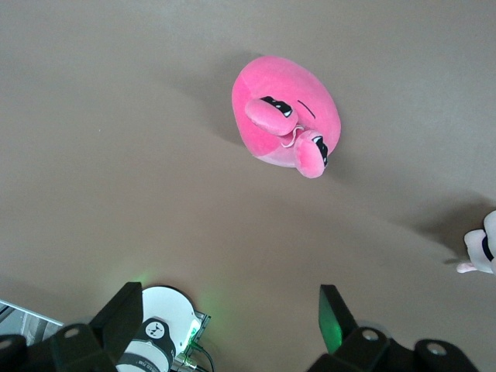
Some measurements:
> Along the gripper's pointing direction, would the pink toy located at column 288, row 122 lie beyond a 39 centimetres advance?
No
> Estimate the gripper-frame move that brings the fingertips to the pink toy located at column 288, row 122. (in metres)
You'd move 0.054 metres right, 0.123 metres up and 0.189 metres forward.
